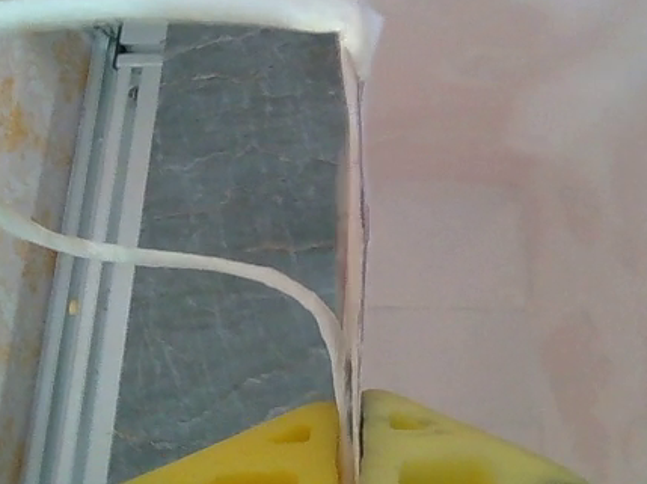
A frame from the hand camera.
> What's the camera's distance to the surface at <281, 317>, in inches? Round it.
Around 14 inches.
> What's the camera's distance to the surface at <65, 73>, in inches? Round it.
Around 17 inches.
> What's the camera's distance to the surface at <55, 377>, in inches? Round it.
Around 15 inches.
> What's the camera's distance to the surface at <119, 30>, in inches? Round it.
Around 17 inches.
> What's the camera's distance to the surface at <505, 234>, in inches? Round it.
Around 12 inches.
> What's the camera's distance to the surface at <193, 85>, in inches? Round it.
Around 16 inches.
